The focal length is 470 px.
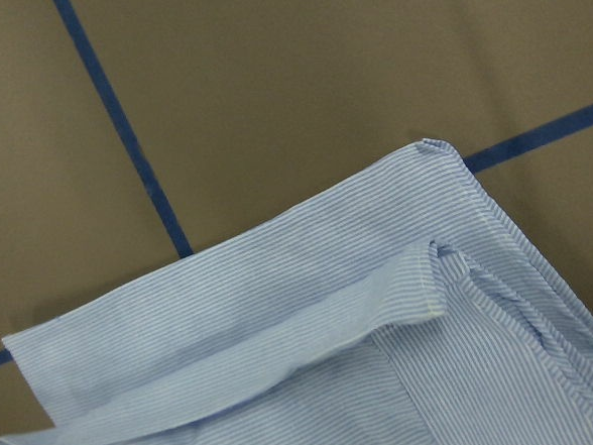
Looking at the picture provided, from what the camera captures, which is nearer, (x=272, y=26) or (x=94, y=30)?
(x=272, y=26)

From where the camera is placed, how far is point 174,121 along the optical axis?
0.268 meters

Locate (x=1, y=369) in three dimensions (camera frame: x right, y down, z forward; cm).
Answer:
(-20.8, 10.4, 33.1)

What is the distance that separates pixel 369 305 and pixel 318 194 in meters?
0.066

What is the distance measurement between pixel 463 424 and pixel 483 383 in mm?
25

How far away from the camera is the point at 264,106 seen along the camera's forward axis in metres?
0.255

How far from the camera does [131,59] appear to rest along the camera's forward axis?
0.267m

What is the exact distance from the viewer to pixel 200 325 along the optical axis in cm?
28.2

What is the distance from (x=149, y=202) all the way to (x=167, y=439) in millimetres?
141

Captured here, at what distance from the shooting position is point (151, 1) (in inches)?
10.15

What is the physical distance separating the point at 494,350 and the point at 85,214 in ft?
0.812

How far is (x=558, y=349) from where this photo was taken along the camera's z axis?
9.00 inches

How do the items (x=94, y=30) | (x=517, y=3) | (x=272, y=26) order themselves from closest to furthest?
1. (x=517, y=3)
2. (x=272, y=26)
3. (x=94, y=30)

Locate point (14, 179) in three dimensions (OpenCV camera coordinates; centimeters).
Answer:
(-18.0, -2.8, 29.8)

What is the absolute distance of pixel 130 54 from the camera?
266 millimetres

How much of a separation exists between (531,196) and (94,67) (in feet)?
0.829

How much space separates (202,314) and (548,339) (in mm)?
188

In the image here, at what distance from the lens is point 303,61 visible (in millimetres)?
246

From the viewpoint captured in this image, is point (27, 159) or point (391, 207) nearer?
point (391, 207)

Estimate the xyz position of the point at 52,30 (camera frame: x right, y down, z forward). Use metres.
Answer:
(-0.144, -0.114, 0.275)

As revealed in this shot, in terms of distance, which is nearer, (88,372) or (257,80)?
(257,80)

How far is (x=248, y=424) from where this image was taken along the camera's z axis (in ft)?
0.879

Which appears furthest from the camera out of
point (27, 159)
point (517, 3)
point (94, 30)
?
point (27, 159)
